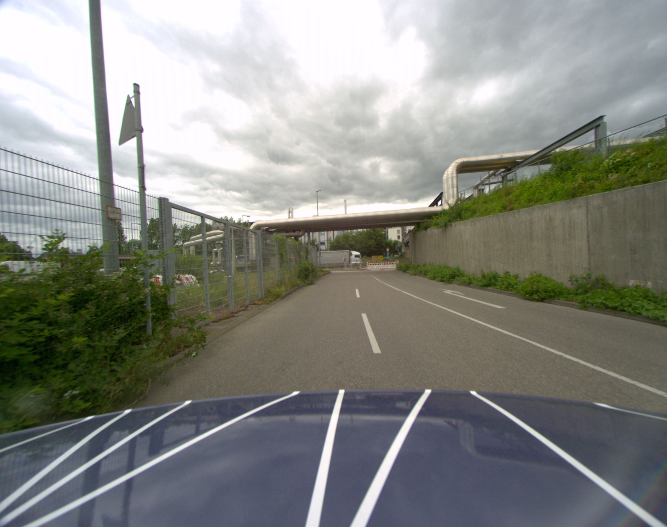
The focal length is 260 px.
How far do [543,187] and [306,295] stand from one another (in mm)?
12831

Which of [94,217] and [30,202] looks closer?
[30,202]

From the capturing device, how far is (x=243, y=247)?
841cm

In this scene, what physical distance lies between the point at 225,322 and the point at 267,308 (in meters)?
2.18

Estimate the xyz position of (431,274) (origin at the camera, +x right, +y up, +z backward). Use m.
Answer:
(6.65, -0.72, -16.88)

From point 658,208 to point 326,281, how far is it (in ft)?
52.0

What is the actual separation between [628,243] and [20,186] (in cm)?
1209

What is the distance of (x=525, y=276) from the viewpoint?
34.3 ft

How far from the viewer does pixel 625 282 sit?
6.90m

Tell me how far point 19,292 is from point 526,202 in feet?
52.9

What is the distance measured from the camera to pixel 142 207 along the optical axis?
425 centimetres

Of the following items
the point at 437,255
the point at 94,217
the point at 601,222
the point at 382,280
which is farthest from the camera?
the point at 437,255

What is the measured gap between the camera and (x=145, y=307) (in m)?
3.43

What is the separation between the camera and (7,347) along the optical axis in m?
2.37

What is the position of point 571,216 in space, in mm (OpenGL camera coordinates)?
(8088, 1588, -8310)

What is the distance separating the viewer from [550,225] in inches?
359

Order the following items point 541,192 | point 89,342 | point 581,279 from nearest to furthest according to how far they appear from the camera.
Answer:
point 89,342
point 581,279
point 541,192

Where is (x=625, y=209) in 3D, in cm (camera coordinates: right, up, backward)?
(815, 151, -678)

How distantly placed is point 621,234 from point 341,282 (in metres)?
13.3

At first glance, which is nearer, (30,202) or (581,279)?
(30,202)

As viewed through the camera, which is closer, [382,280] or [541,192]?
[541,192]

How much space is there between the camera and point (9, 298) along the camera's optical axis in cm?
251

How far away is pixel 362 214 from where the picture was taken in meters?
23.5
